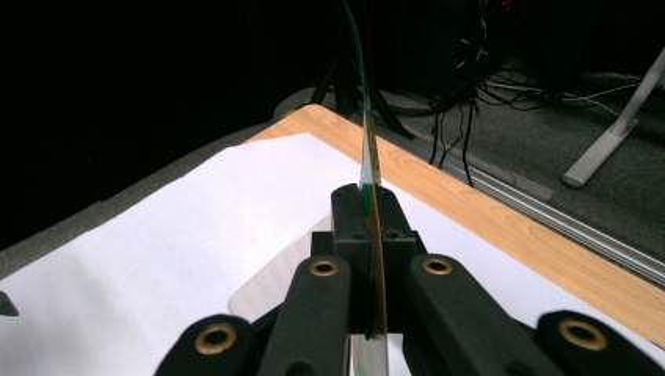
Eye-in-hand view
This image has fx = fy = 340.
Is the spot at x=212, y=312 located more distant from the camera compared to the spot at x=428, y=173? -> nope
What is the direct line distance between the spot at x=640, y=180 and the spot at x=428, y=173, in cm? Number only. -> 126.3
Say the depth of the spot at x=497, y=18. Measure in cm. Number only. -> 168.8
Tell me if the spot at x=36, y=357 is nearer to the camera than 50 cm. -> yep
How far is the spot at x=320, y=276 from where the picture was taken, in cm? Number only. -> 6.8
Which of the spot at x=640, y=180 and the spot at x=568, y=304 is at the front, depth-wise? -> spot at x=568, y=304
